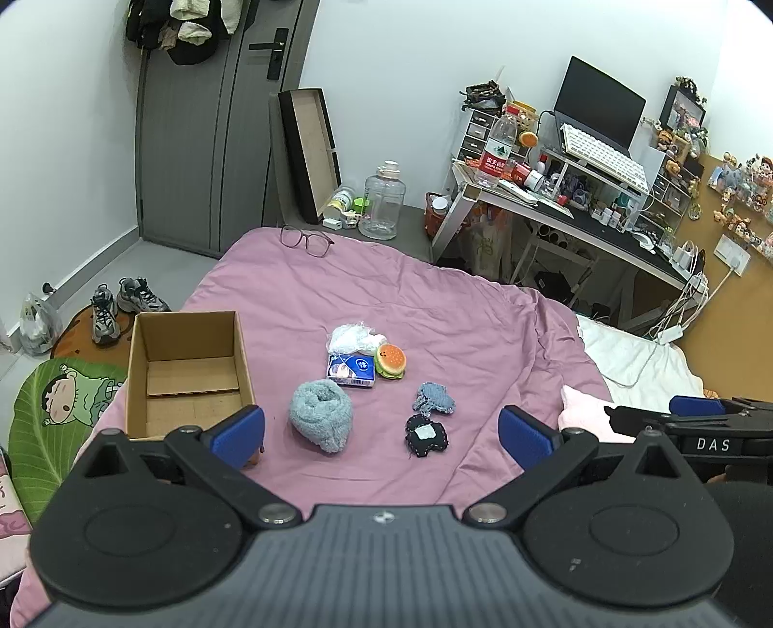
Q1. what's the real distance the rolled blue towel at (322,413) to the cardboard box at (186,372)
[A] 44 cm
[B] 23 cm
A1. [B] 23 cm

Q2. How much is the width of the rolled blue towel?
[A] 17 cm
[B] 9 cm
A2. [B] 9 cm

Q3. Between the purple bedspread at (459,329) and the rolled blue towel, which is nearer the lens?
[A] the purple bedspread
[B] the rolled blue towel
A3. [B] the rolled blue towel

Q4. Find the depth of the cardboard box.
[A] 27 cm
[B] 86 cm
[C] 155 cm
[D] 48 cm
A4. [D] 48 cm

